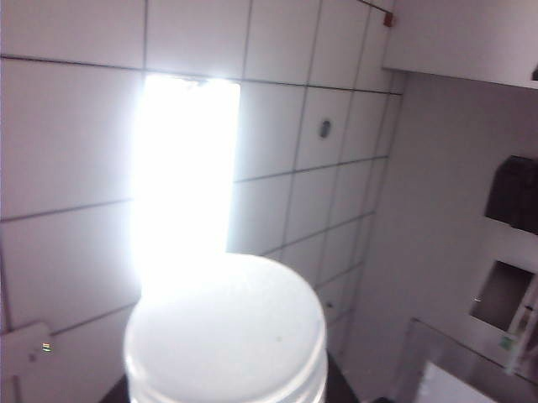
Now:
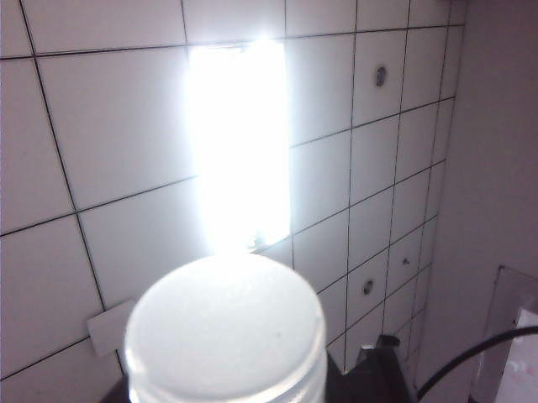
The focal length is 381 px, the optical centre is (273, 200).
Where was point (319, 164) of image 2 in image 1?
[259, 202]
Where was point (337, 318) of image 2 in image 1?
hidden
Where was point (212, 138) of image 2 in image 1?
[155, 163]
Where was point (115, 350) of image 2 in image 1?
[13, 376]
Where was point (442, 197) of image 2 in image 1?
[368, 247]
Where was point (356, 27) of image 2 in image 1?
[308, 81]
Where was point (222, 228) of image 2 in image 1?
[152, 256]
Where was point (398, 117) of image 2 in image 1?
[336, 168]
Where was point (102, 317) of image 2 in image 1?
[3, 339]
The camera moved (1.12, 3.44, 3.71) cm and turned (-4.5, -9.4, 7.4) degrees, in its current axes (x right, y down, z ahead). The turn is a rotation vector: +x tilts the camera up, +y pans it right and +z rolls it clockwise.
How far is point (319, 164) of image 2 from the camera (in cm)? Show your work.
Same point in image 1: (259, 202)
Lens distortion: small
With the camera's turn undone = (259, 202) rotated by (4.5, 9.4, -7.4) degrees = (320, 170)
Disparity in y = 170 - 164 = 6 px, too small to triangulate
Depth by eye ≈ 248.2 cm
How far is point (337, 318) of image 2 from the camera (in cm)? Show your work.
Same point in image 1: hidden, so can't triangulate
Depth by eye ≈ 314.2 cm
